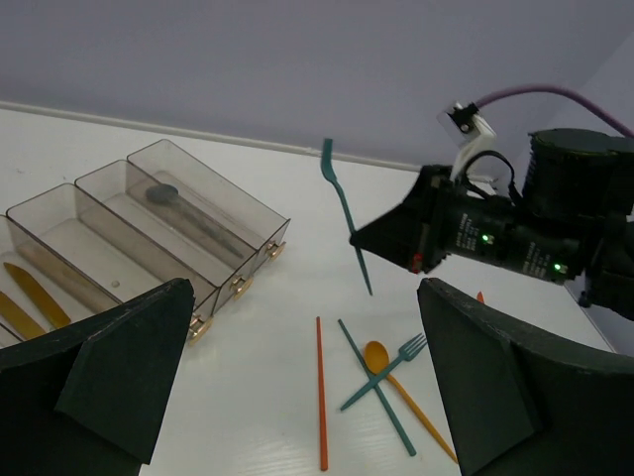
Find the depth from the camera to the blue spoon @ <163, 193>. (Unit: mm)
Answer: 516 mm
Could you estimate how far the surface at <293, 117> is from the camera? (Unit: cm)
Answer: 75.0 cm
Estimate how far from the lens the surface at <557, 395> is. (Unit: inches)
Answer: 2.5 in
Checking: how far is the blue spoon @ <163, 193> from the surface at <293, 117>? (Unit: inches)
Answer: 13.2 in
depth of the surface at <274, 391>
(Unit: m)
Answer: 0.442 m
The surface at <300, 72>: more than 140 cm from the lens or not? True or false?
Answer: false
